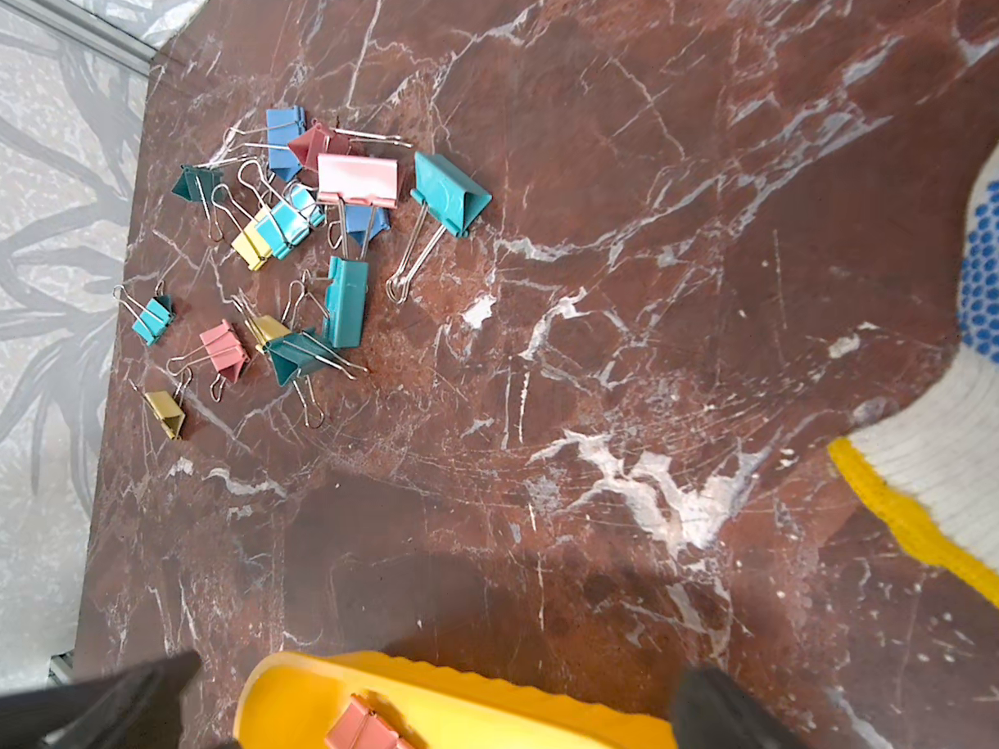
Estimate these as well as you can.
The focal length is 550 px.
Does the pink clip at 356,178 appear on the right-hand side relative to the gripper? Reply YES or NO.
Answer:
NO
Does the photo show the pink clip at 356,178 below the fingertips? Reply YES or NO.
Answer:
NO
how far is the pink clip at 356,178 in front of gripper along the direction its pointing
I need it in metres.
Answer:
Around 0.289 metres
